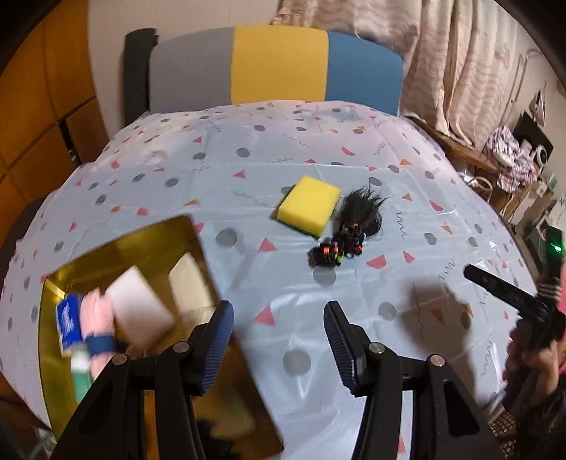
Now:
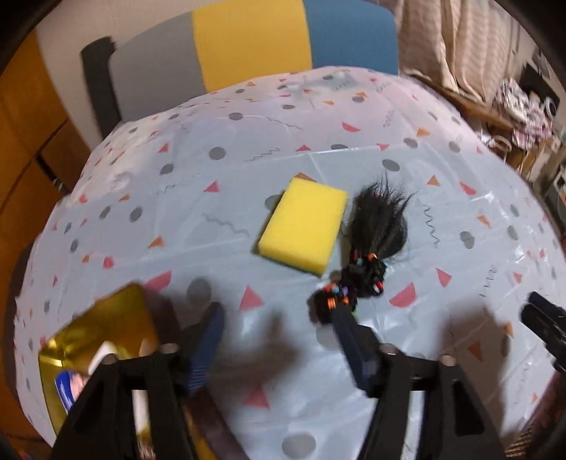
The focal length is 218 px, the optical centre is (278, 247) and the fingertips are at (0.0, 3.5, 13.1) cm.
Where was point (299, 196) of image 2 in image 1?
[307, 186]
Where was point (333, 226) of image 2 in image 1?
[330, 207]
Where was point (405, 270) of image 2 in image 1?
[378, 246]
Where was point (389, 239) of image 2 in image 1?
[367, 221]
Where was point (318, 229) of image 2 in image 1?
[319, 206]
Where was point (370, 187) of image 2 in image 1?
[357, 190]
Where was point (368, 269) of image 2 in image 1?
[352, 232]
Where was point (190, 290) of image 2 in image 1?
[219, 236]
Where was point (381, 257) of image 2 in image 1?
[361, 229]
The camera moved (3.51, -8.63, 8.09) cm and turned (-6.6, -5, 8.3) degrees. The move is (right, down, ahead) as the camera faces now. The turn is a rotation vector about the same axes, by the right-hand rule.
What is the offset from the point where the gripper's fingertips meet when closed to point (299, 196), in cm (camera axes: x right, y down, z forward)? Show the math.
Match in image 1: (307, 186)
Lens distortion: too large to triangulate
Depth by eye ≈ 23.3 cm
Right of the camera = (x - centre x) * depth / focal length = (299 - 278) * 23.3 / 218 = 2.2 cm
Down from the camera = (y - centre y) * depth / focal length = (196 - 247) * 23.3 / 218 = -5.5 cm
Offset = (right, down, depth) - fingertips = (2.2, -5.5, 23.3) - (0.0, 3.5, 13.1) = (2.2, -9.0, 10.2) cm
Between the fingers? no
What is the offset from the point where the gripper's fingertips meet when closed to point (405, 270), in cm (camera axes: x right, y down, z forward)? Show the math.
Match in image 1: (378, 246)
Lens distortion: too large to triangulate
Depth by eye ≈ 21.4 cm
Right of the camera ≈ 14.3 cm
Down from the camera ≈ 2.7 cm
Offset = (right, down, depth) - fingertips = (14.3, 2.7, 21.4) - (0.0, 3.5, 13.1) = (14.3, -0.8, 8.3) cm
Between the fingers? no
